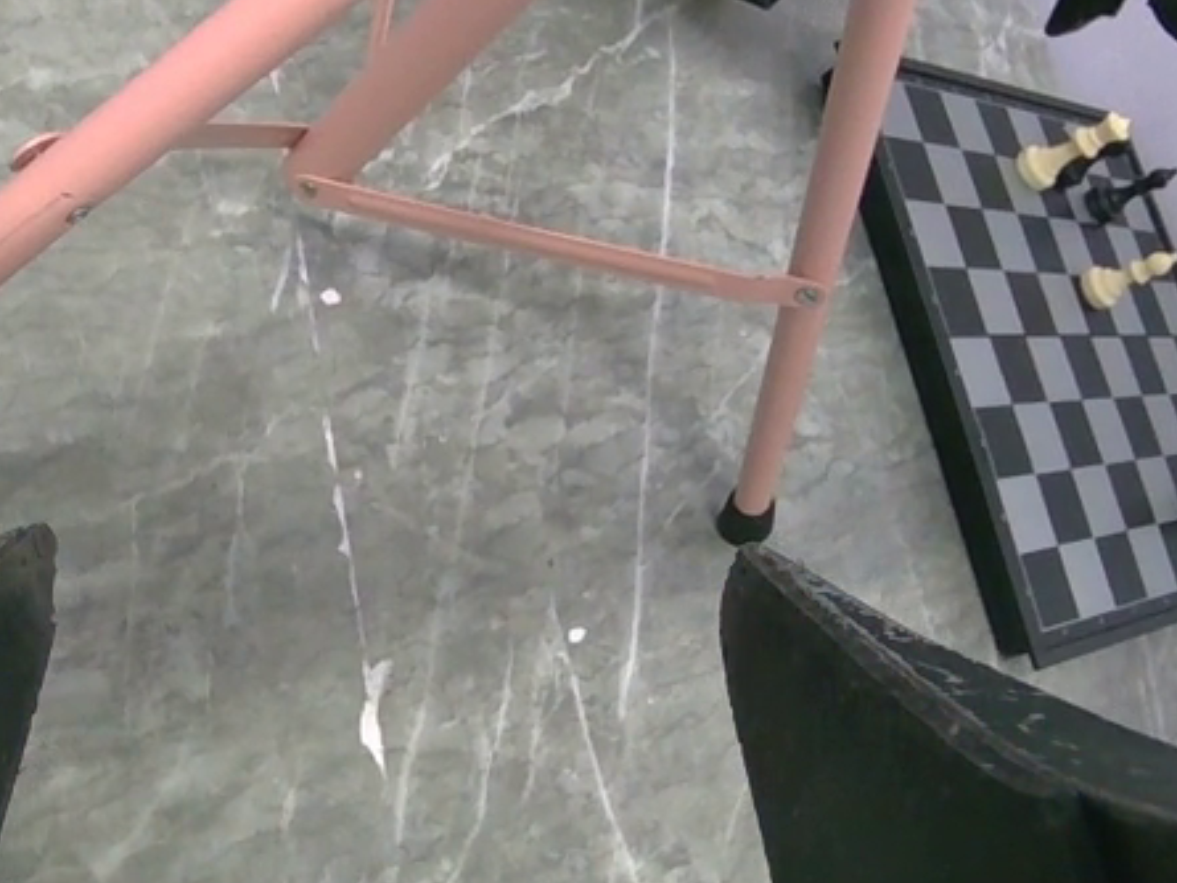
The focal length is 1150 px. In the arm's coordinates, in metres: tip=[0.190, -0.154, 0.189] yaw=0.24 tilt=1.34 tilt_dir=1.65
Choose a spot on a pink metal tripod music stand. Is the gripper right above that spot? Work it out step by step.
Pink metal tripod music stand: pixel (207, 67)
Going straight down, the gripper lands at: (10, 720)
Error right in the picture: about -0.023 m (as if seen from straight overhead; perspective puts the point's pixel right of the landing spot)
Error up in the picture: about 0.086 m
Picture right, in the arm's axes = (cos(yaw), sin(yaw)) = (cos(0.24), sin(0.24)) = (0.971, 0.238)
Picture up, in the arm's axes = (-sin(yaw), cos(yaw)) = (-0.238, 0.971)
Move = error right * picture right + error up * picture up = -0.023 * (0.971, 0.238) + 0.086 * (-0.238, 0.971) = (-0.043, 0.078) m
Goal = tip + move = (0.190, -0.154) + (-0.043, 0.078) = (0.147, -0.076) m
Length of the move = sqrt((-0.043)^2 + 0.078^2) = 0.089 m
Lined up (within 0.02 m)? 0.089 >= 0.02, so no
